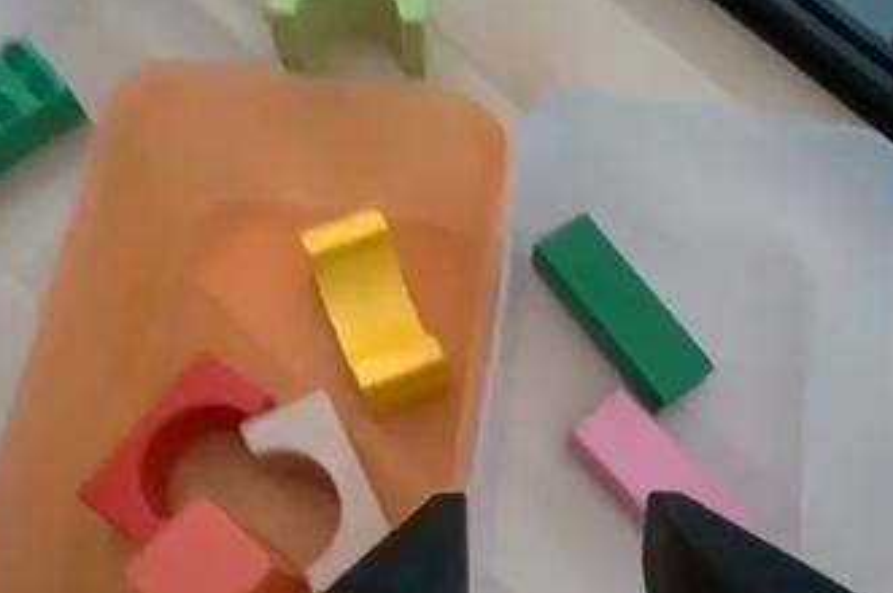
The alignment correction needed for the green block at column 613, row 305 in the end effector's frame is 0.035 meters right and 0.029 meters down.
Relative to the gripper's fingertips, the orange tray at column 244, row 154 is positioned 0.100 meters left, 0.023 meters up and 0.232 meters forward.
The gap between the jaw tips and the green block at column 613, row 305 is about 0.218 meters.
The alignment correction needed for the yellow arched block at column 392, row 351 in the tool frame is 0.043 meters left and 0.036 meters down.
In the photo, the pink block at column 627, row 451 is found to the right of the gripper.
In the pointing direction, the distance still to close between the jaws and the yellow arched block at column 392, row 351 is 0.183 meters.
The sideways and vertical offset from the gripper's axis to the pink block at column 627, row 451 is 0.037 meters right and 0.071 meters down.
